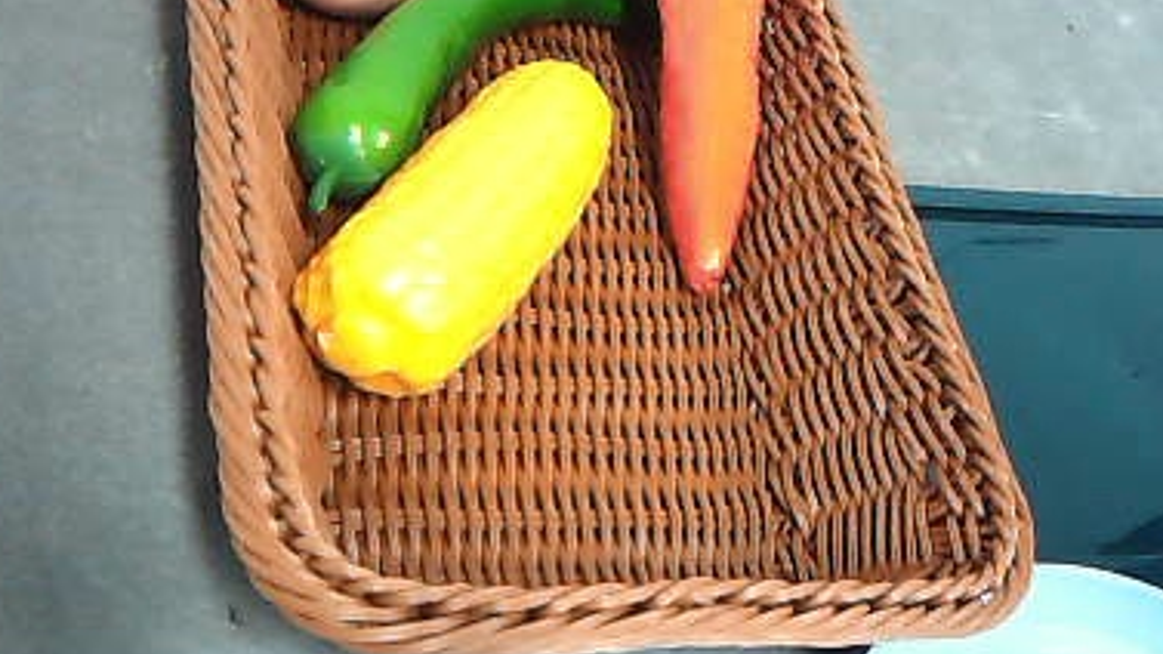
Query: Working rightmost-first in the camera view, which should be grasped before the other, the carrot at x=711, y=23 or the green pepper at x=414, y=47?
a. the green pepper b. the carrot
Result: b.
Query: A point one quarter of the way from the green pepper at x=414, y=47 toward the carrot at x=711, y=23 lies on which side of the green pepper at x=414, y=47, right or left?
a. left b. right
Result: b.
